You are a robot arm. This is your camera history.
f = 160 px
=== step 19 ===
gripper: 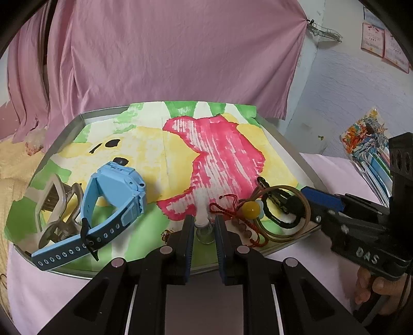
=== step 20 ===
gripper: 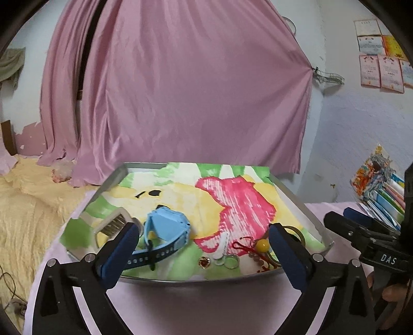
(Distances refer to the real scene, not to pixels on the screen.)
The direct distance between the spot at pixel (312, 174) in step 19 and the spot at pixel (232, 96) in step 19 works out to eighty-three centimetres.
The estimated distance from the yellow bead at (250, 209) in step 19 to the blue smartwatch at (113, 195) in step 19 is twelve centimetres.
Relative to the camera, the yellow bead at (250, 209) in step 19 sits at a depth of fourteen centimetres.
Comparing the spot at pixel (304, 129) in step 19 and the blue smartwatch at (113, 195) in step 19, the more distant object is the spot at pixel (304, 129) in step 19.
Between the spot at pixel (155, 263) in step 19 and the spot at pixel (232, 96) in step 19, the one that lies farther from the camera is the spot at pixel (232, 96) in step 19.
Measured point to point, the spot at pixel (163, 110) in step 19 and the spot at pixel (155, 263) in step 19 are twenty-four centimetres apart.
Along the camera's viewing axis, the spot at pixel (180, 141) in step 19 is twenty-three centimetres out.
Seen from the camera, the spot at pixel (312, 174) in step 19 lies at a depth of nineteen centimetres.
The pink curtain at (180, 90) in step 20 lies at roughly eighty-one centimetres from the camera.
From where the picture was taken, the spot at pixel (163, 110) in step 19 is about twenty-four centimetres away.
